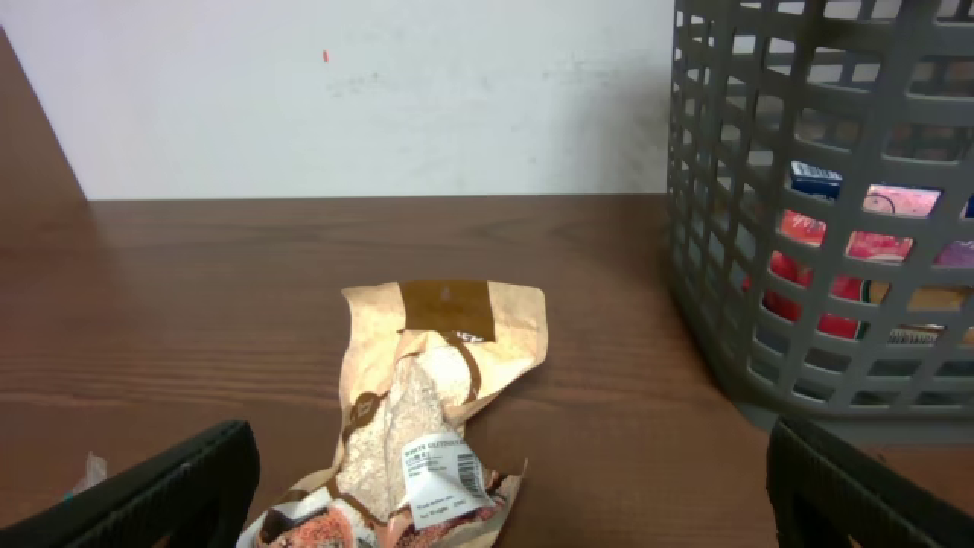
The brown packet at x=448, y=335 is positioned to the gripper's left.
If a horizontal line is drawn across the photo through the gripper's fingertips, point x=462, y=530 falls below it.
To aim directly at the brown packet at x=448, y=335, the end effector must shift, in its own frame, down.
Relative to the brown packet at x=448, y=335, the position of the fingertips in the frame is lower.
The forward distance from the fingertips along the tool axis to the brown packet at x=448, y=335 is 0.214 meters.
